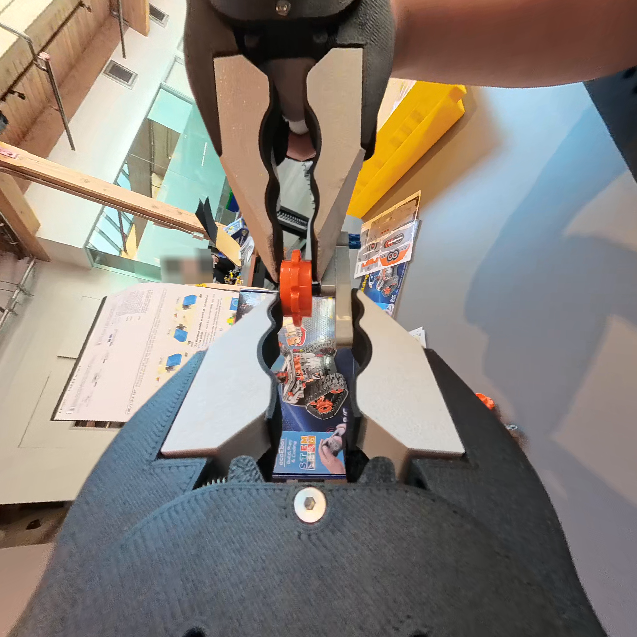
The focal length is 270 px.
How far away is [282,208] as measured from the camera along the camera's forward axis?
8.294 feet

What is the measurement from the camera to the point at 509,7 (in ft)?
0.57

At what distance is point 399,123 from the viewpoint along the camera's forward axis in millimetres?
419

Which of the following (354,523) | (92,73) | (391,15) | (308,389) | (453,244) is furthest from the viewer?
(92,73)

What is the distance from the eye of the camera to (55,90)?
3.10 m

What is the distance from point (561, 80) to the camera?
21.3 cm

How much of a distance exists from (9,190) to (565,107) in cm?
438.5

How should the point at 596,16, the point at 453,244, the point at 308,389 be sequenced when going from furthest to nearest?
1. the point at 308,389
2. the point at 453,244
3. the point at 596,16

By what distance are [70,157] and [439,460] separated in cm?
571.9

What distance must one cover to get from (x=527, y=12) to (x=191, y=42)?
21.6 centimetres

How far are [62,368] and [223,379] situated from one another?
489.2 cm

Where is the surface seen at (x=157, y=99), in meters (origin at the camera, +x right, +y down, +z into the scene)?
(-2.940, -4.008, 4.888)

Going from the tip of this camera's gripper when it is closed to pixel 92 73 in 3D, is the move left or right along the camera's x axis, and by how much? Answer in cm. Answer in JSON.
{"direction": "left", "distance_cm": 368.3}

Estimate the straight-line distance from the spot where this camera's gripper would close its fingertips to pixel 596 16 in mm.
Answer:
261

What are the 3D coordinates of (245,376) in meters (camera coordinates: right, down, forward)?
(-0.023, 0.018, 0.083)

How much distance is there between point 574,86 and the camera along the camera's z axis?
28.7 cm

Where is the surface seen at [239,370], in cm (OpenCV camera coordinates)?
(-2.5, 1.7, 8.5)

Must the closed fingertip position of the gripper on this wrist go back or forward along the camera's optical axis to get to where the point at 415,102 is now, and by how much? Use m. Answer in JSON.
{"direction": "forward", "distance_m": 0.236}

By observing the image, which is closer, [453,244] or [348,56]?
[348,56]

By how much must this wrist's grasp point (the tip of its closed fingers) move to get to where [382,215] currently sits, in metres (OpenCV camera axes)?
(0.132, -0.196, 0.395)

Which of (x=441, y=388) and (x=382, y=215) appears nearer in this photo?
(x=441, y=388)

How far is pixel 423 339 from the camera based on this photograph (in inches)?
15.11

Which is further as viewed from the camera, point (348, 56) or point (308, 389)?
point (308, 389)

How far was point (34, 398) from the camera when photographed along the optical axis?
3.34m

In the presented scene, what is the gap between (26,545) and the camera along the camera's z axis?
4.59 m

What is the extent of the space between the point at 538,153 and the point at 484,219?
0.266ft

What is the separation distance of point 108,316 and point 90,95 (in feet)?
19.72
